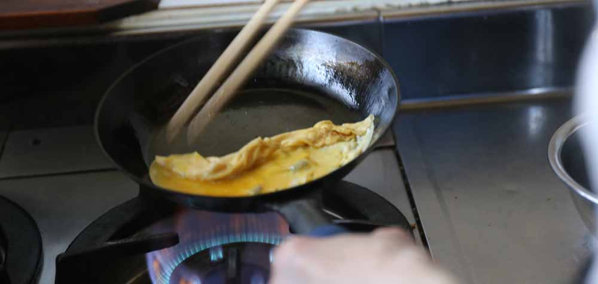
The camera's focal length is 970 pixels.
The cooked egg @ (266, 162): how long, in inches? 7.4 inches
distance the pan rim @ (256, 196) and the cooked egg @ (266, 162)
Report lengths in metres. 0.109 metres
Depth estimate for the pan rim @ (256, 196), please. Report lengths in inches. 28.7 inches
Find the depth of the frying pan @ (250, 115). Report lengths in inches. 36.2 inches
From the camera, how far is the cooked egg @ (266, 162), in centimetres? 83.5 centimetres
